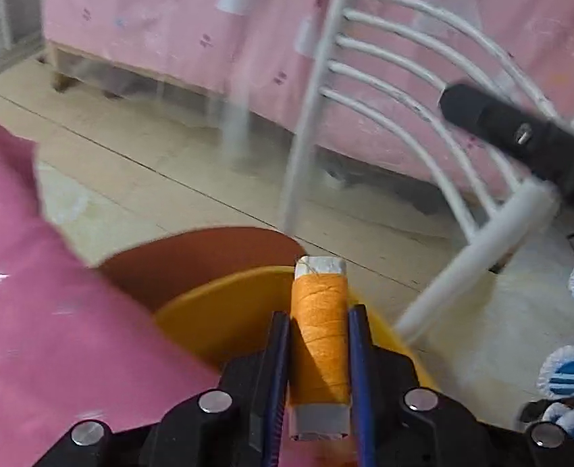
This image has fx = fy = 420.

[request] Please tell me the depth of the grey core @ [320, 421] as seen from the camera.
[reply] approximately 0.10 meters
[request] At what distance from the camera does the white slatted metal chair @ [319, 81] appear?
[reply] approximately 0.52 meters
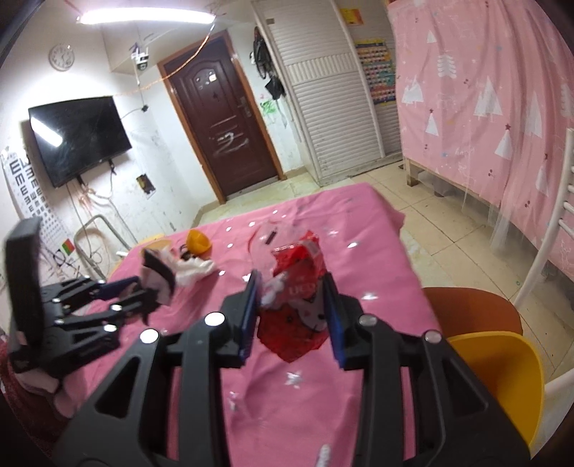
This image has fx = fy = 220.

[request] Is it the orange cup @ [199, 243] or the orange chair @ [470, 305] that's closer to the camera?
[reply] the orange cup
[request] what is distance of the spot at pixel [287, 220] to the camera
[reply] approximately 0.33 meters
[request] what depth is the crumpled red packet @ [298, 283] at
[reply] approximately 0.10 meters
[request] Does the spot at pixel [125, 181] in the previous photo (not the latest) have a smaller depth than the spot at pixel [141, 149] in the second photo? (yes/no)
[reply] yes
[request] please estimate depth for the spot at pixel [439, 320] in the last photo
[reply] approximately 0.42 meters
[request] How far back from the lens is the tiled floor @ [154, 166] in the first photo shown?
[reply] approximately 1.38 meters
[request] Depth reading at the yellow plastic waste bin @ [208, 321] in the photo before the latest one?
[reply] approximately 0.35 meters
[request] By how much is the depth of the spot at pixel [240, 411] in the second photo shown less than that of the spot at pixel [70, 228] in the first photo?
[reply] 1.03 meters
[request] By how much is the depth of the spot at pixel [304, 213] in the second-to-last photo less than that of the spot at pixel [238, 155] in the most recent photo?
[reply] 1.25 meters
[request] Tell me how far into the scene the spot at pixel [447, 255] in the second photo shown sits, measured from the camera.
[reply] approximately 1.00 meters
